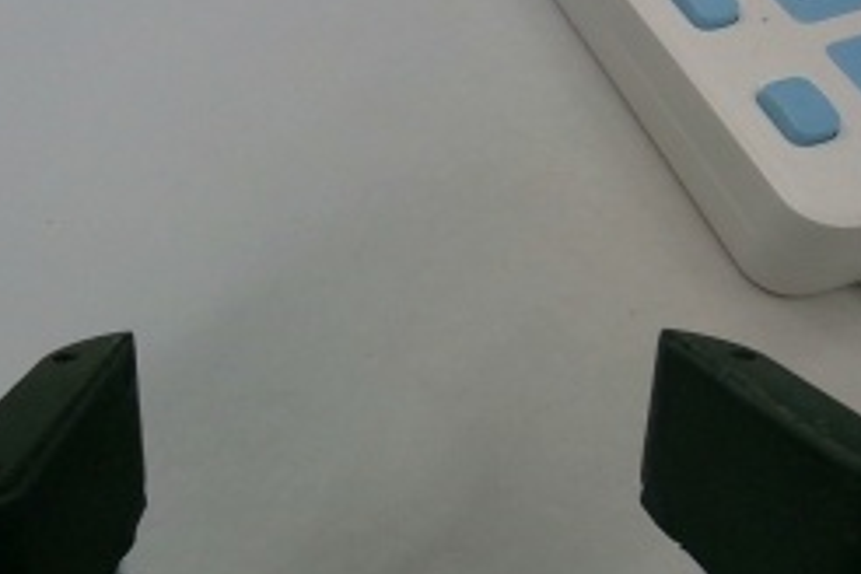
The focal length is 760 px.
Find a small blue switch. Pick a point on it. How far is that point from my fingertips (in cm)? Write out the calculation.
Where the fingertips would meet: at (400, 376), depth ≈ 11.4 cm
Small blue switch: at (792, 99), depth ≈ 17.4 cm
Forward = object depth - fingertip depth = 17.4 - 11.4 = 6.0 cm
Right of the fingertips ≈ 9.5 cm
Down from the fingertips ≈ -6.0 cm
Straight-line distance = √(forward² + right² + down²) = √(6.0² + 9.5² + (-6.0)²) = 12.7 cm
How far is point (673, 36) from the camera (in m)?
0.193
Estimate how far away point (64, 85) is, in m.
0.256
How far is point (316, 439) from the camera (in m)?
0.177
